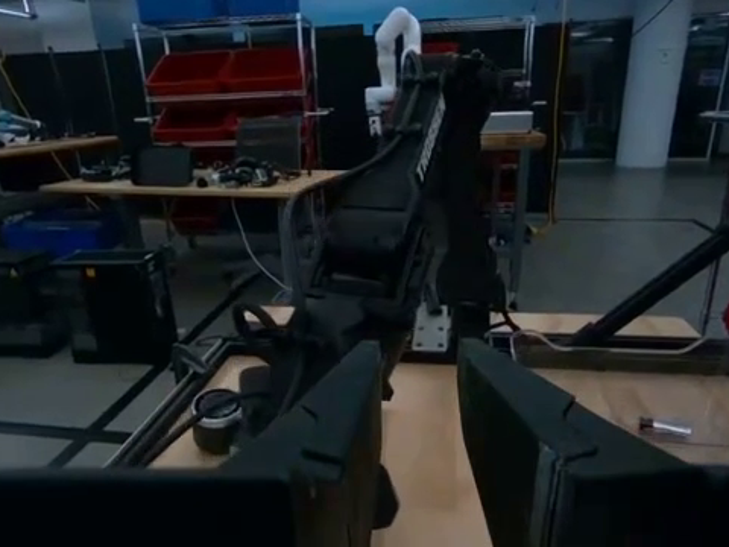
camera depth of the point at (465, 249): 0.629 meters
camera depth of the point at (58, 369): 2.398 meters
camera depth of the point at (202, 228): 3.538 meters
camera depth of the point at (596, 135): 4.909 meters
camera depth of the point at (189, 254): 3.797 meters
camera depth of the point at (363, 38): 3.473 meters
